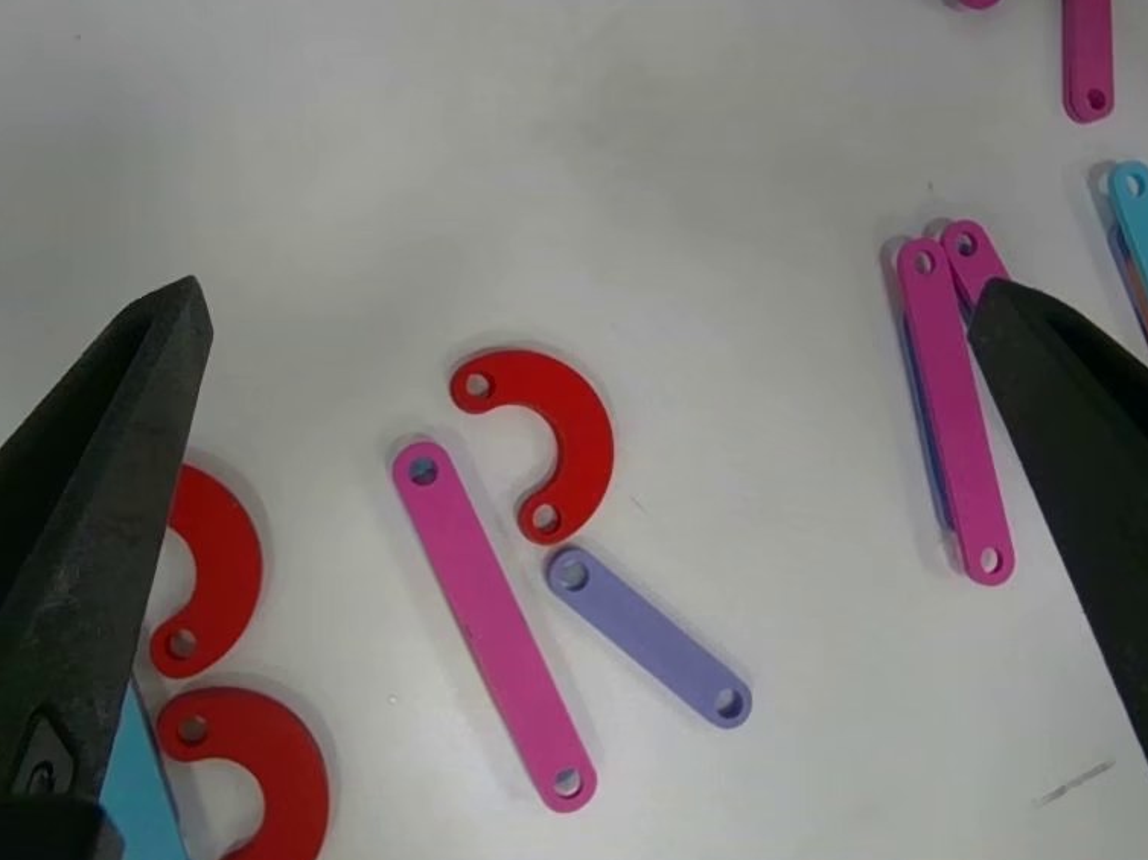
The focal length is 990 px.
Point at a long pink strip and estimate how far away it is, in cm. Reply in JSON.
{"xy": [940, 353], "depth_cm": 36.4}
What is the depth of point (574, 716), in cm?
33.4
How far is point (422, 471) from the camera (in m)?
0.330
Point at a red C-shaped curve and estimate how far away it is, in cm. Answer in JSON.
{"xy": [507, 376], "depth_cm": 33.9}
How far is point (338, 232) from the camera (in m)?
0.338
